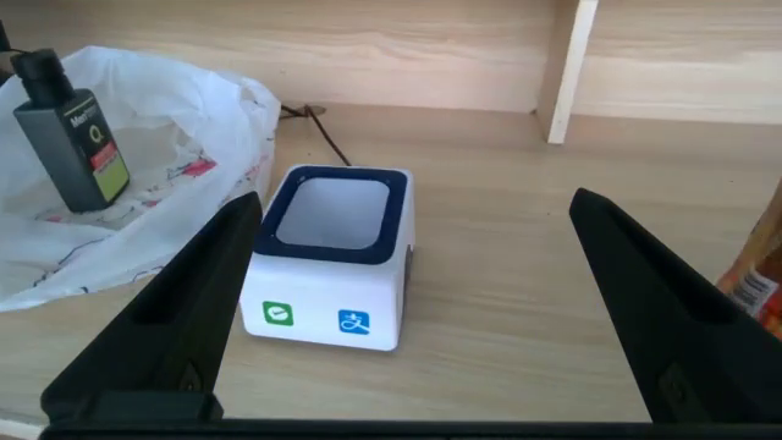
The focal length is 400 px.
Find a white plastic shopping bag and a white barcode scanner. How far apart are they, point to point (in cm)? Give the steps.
White plastic shopping bag: pixel (238, 110), depth ≈ 44.6 cm
White barcode scanner: pixel (330, 264), depth ≈ 22.7 cm
Difference in the image plane ≈ 20.0 cm
Depth difference = 44.6 - 22.7 = 21.9 cm
Straight-line distance = √(difference in the image plane² + depth difference²) = √(20.0² + 21.9²) = 29.7 cm
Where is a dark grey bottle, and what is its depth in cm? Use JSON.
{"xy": [71, 139], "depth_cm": 35.3}
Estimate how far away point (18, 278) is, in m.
0.30
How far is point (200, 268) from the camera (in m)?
0.09
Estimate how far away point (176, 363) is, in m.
0.07
